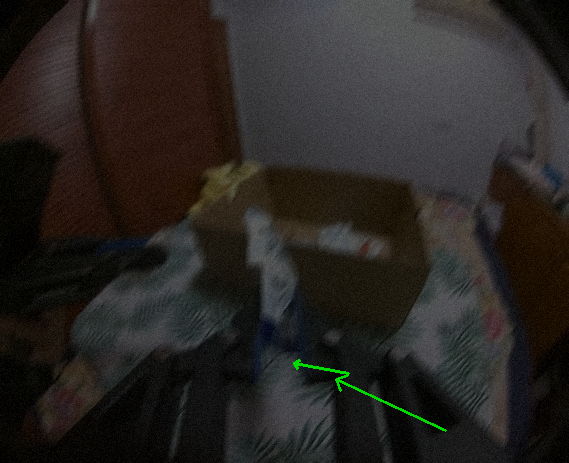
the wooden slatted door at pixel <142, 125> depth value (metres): 0.677
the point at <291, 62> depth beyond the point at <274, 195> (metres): 1.019
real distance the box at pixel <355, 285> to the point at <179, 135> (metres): 0.999
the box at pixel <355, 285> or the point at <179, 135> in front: box at pixel <355, 285>
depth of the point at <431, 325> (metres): 0.238
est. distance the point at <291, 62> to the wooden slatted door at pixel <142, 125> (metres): 1.526
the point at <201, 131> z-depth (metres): 0.996
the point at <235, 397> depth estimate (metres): 0.197
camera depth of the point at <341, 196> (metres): 0.416
